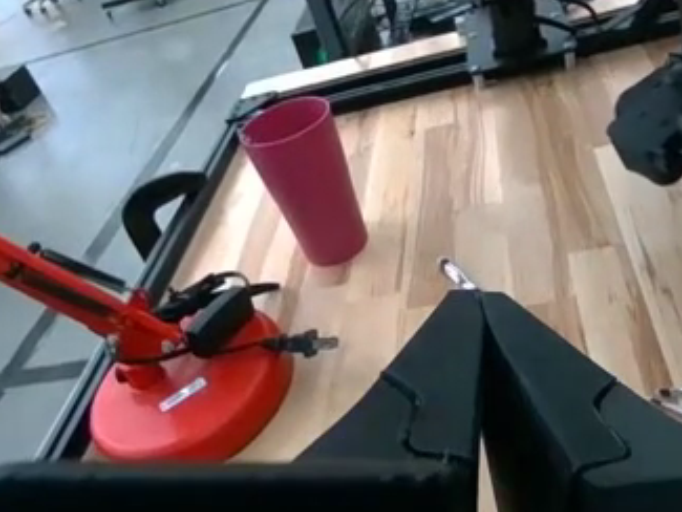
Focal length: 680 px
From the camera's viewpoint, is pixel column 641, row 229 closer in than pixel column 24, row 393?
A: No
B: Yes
B: Yes
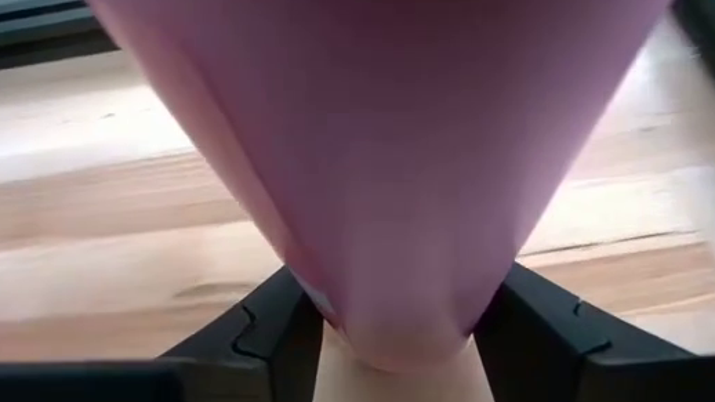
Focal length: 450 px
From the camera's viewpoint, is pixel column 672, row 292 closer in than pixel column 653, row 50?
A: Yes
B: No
A: Yes
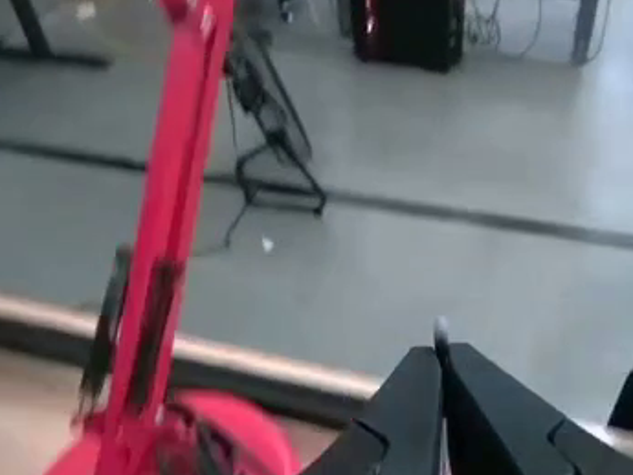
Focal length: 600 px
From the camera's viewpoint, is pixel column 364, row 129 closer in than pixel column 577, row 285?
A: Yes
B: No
B: No
